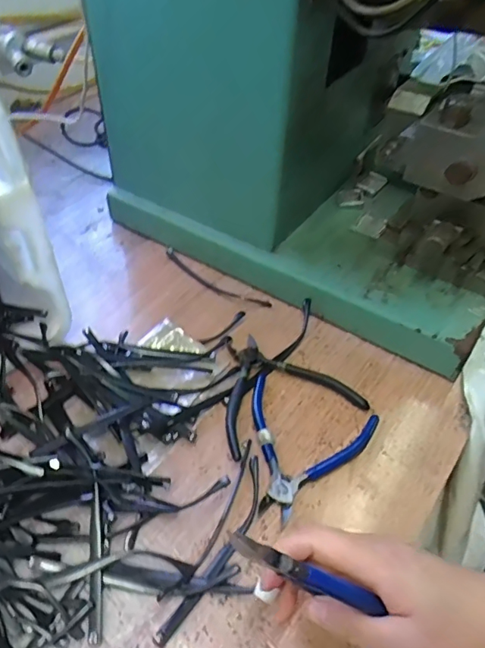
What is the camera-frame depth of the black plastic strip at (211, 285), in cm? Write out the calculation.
Edge pixels: (165, 250), (271, 307)
True span across the line of sight ≈ 12.9 cm
Span in pixels = √((271 − 165)² + (307 − 250)²) = 120 px
Focal length ≈ 500 px
Distance = focal length × true span / span in pixels = 500 × 12.9 / 120 = 53.8 cm
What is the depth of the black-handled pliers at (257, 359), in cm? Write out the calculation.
Edge pixels: (227, 409), (369, 409)
True span across the line of sight ≈ 12.3 cm
Span in pixels = 369 − 227 = 142 px
Distance = focal length × true span / span in pixels = 500 × 12.3 / 142 = 43.3 cm
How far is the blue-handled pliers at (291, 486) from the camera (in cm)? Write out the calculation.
Edge pixels: (261, 372), (260, 512)
True span across the line of sight ≈ 11.0 cm
Span in pixels = √((261 − 260)² + (512 − 372)²) = 140 px
Distance = focal length × true span / span in pixels = 500 × 11.0 / 140 = 39.3 cm
